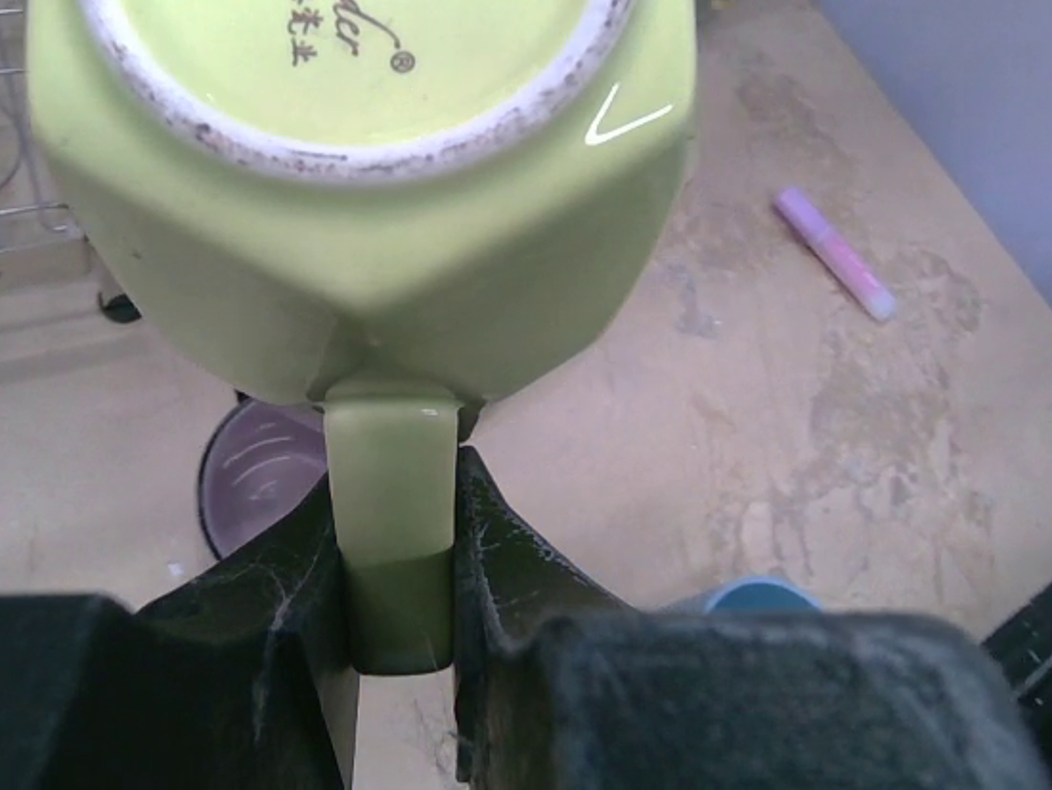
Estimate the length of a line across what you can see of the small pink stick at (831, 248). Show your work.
True span ≈ 11.8 cm
Opposite edges: (782, 193), (890, 314)
Span in pixels = √((890 - 782)² + (314 - 193)²) = 162 px
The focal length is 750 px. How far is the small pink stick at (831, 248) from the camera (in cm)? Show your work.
Depth = focal length · true span / span in pixels = 750 · 11.8 / 162 = 54.6 cm
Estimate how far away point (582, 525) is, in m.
0.40
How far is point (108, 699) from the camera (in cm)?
3.1
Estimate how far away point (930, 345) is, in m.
0.55
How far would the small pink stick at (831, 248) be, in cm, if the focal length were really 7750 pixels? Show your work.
Depth = focal length · true span / span in pixels = 7750 · 11.8 / 162 = 564.5 cm
